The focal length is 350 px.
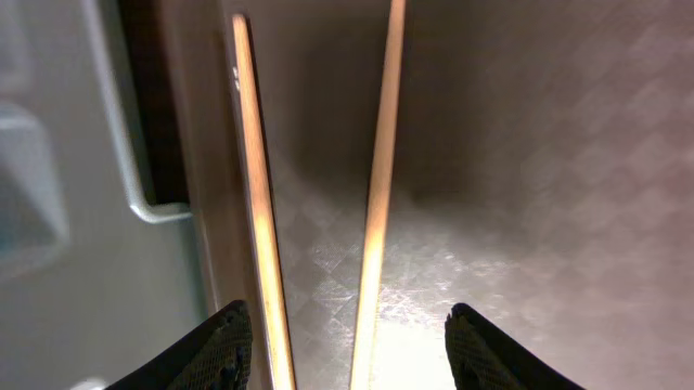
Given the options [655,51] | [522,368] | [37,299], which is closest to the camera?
[522,368]

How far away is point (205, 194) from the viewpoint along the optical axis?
0.439 ft

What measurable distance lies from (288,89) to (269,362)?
10.8 centimetres

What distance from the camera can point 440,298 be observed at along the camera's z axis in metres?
0.131

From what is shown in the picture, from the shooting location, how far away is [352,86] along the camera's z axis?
0.123 meters

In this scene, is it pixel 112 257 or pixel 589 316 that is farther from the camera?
pixel 589 316

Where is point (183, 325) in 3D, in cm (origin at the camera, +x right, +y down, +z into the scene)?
(-6.0, 4.7, 12.6)

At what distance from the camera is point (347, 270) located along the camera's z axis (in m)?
0.134

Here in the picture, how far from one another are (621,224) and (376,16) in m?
0.109

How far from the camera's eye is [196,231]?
13.6 cm

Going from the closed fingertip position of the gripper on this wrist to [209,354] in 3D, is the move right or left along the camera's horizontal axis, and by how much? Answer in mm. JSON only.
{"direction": "left", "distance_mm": 27}

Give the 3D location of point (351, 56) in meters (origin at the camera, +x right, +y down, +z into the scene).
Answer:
(0.001, -0.048, 0.122)

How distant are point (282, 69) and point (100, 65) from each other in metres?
0.056

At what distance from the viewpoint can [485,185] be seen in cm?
12.2

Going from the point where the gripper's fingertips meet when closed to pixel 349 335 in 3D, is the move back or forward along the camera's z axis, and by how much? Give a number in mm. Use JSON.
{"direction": "forward", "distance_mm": 43}

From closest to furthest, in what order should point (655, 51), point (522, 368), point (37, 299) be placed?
point (522, 368) → point (37, 299) → point (655, 51)

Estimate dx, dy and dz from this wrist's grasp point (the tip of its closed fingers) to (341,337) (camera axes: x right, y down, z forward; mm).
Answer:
(-2, 22, 43)

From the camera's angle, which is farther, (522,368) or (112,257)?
(112,257)

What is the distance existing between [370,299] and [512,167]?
0.230 ft

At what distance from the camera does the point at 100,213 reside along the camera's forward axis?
100 mm

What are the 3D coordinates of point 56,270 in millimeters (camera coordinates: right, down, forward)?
(-73, 19, 87)

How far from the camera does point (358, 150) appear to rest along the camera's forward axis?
4.97 inches

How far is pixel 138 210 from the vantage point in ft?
0.368

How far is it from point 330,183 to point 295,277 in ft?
0.131

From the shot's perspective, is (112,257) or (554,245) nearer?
(112,257)

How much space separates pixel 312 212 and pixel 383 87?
0.170ft

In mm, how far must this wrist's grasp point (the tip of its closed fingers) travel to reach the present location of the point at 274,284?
50
